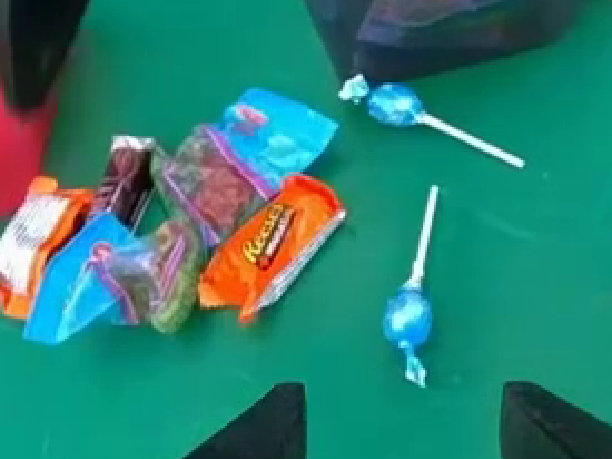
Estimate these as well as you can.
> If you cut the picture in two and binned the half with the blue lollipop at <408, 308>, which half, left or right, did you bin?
right
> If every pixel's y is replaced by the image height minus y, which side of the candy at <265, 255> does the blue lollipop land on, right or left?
right
